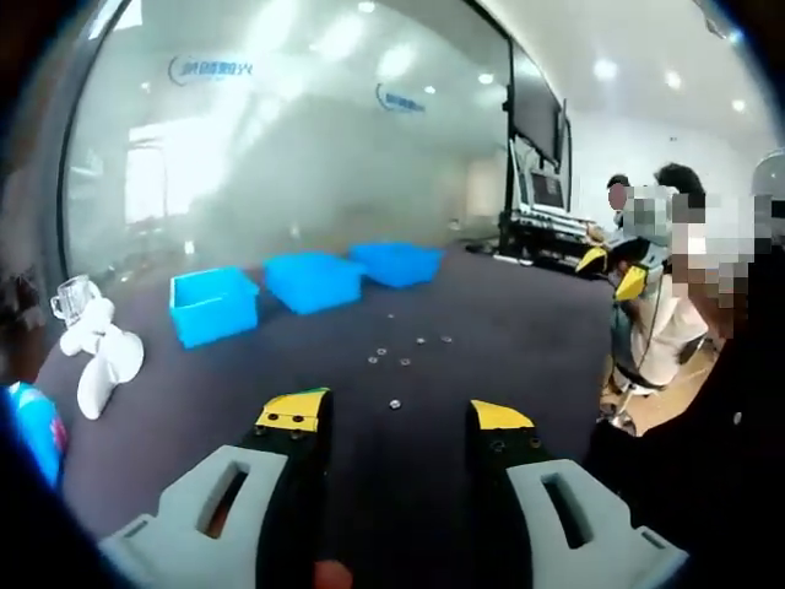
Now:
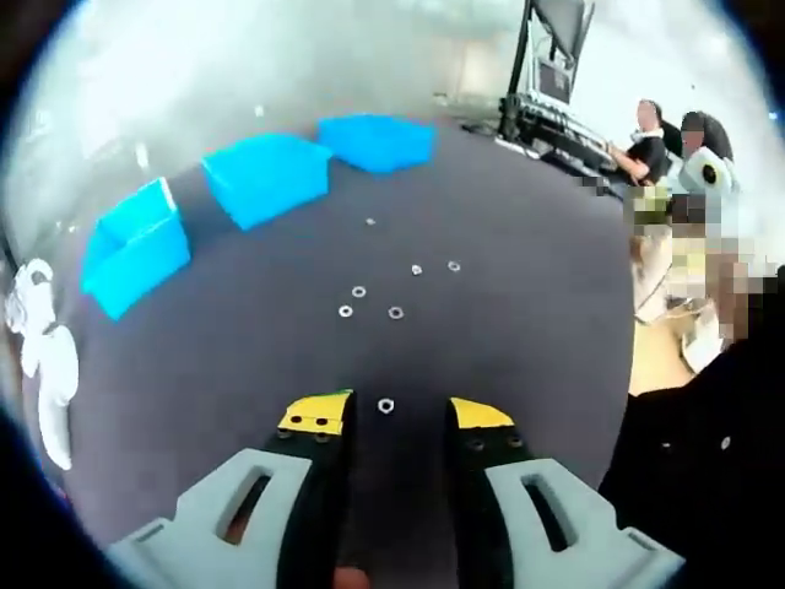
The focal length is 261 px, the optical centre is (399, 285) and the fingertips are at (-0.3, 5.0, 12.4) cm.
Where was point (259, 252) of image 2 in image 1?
[308, 329]
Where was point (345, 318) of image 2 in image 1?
[372, 364]
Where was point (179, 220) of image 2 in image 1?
[254, 295]
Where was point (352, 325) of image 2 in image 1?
[375, 371]
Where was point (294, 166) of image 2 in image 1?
[334, 272]
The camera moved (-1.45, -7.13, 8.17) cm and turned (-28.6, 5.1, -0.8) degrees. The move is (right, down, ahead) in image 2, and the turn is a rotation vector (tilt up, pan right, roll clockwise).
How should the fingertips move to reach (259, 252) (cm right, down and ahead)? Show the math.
Same point in image 1: (308, 329)
Lens distortion: too large to triangulate
Depth ≈ 20.7 cm
Right of the camera ≈ -12.5 cm
Down from the camera ≈ -3.0 cm
Offset = (right, down, depth) - fingertips = (-12.5, -3.0, 20.7) - (-0.3, 5.0, 12.4) = (-12.2, -8.0, 8.3) cm
Would the fingertips close on that exact spot? no
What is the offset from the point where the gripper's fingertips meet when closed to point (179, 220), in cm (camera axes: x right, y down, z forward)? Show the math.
Same point in image 1: (254, 295)
Lens distortion: too large to triangulate
Depth ≈ 17.2 cm
Right of the camera ≈ -20.5 cm
Down from the camera ≈ -6.1 cm
Offset = (right, down, depth) - fingertips = (-20.5, -6.1, 17.2) - (-0.3, 5.0, 12.4) = (-20.2, -11.1, 4.8) cm
Would the fingertips close on that exact spot? no
